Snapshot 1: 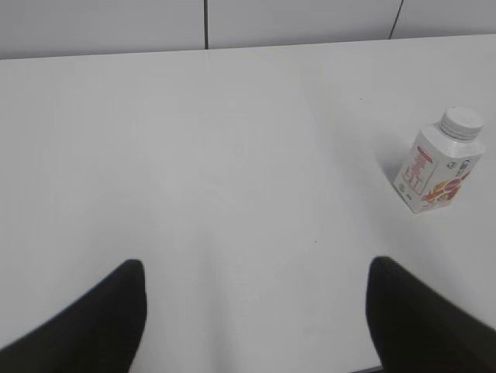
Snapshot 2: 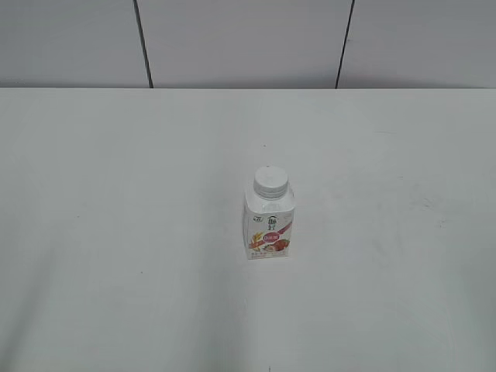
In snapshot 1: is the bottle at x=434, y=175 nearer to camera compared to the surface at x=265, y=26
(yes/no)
yes

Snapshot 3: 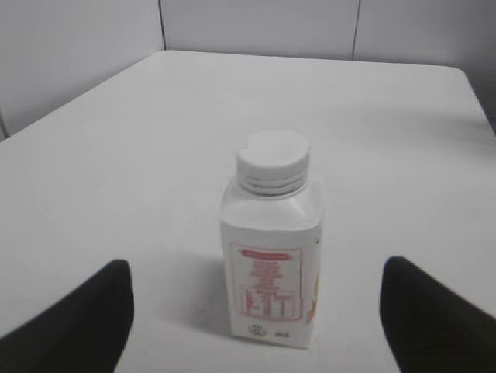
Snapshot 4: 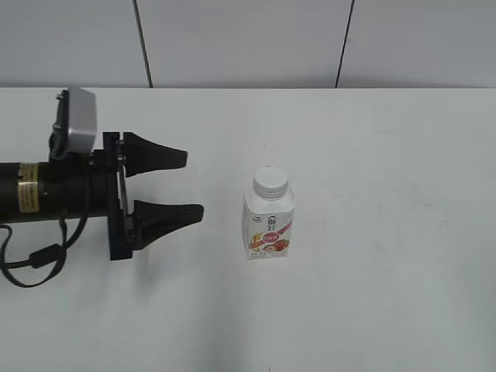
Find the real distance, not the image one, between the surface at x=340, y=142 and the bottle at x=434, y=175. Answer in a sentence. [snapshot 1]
The Euclidean distance from the surface at x=340, y=142 to the bottle at x=434, y=175 measures 14.7 centimeters.

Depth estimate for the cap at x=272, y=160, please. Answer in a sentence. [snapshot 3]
The camera is separated from the cap at x=272, y=160 by 16.5 centimeters.

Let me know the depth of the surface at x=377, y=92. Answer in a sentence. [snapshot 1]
The distance between the lens and the surface at x=377, y=92 is 61.9 centimeters.

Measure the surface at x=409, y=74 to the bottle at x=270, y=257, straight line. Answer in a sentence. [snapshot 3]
The actual distance between the surface at x=409, y=74 and the bottle at x=270, y=257 is close to 52.7 centimeters.

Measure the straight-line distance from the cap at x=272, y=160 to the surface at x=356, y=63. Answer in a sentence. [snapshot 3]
The actual distance between the cap at x=272, y=160 and the surface at x=356, y=63 is close to 55.0 centimeters.

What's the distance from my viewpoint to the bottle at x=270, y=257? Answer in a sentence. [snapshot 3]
The camera sees the bottle at x=270, y=257 at a depth of 17.3 centimeters.

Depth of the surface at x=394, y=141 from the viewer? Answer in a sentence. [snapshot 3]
In camera coordinates, the surface at x=394, y=141 has a depth of 42.2 centimeters.

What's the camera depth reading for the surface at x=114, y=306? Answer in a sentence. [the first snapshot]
The z-distance from the camera to the surface at x=114, y=306 is 9.5 centimeters.

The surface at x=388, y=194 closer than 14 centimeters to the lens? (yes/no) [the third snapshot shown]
no

